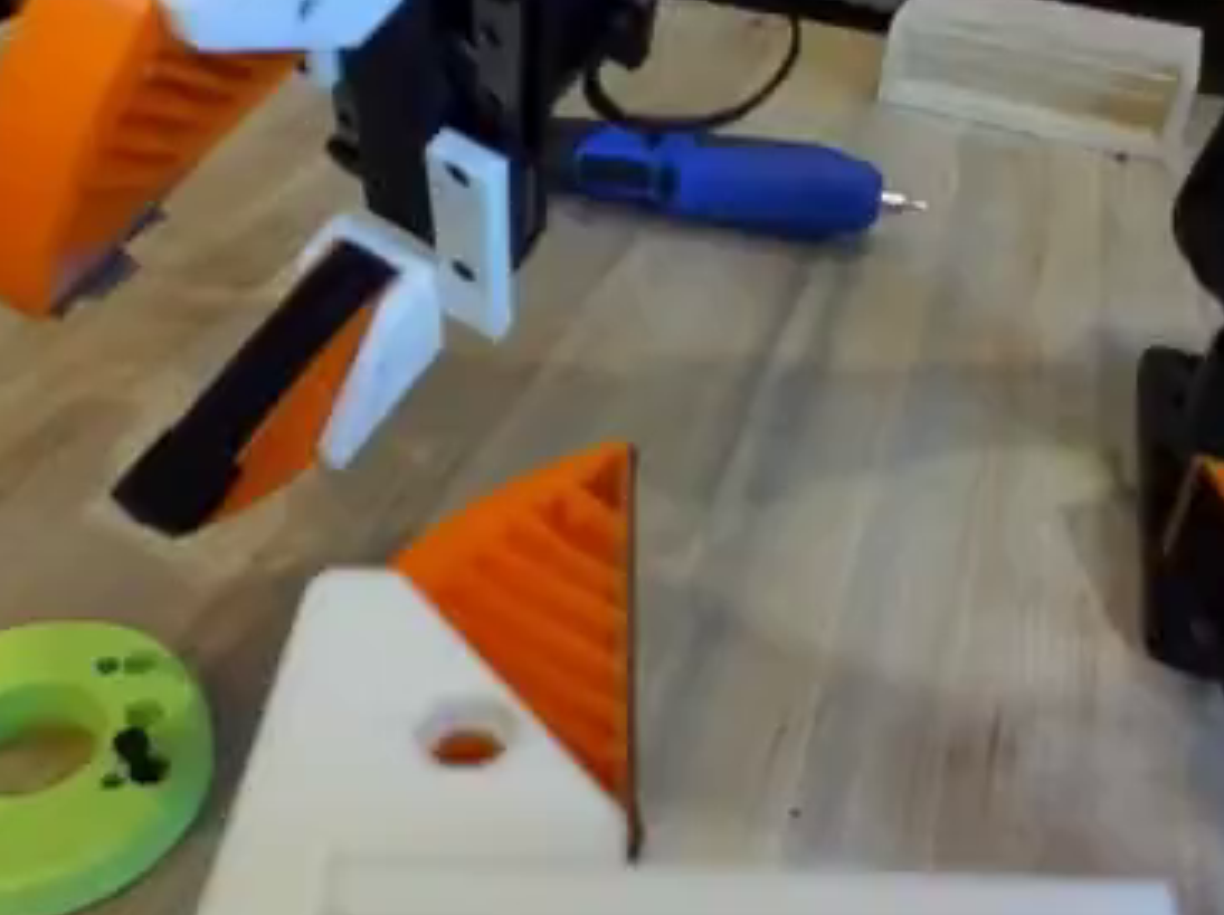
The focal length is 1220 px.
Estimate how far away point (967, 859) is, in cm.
33.4
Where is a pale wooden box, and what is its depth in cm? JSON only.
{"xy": [1051, 58], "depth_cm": 75.7}
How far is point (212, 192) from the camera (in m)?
0.610
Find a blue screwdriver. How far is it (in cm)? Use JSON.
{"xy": [726, 172], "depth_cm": 59.8}
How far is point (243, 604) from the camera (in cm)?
38.8
